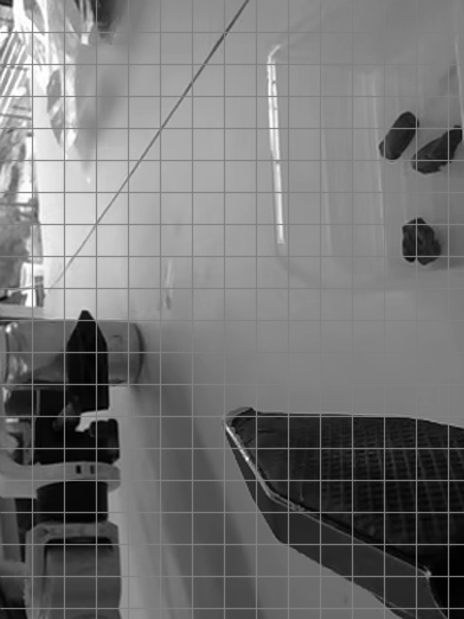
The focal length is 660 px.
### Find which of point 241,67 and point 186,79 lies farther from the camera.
point 186,79

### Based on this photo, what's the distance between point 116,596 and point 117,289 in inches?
10.3in

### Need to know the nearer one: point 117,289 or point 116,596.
point 116,596

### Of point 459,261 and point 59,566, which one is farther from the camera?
point 59,566

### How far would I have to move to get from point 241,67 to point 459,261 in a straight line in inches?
8.0in

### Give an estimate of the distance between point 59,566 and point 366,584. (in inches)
14.5in

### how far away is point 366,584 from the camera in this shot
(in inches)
2.7in

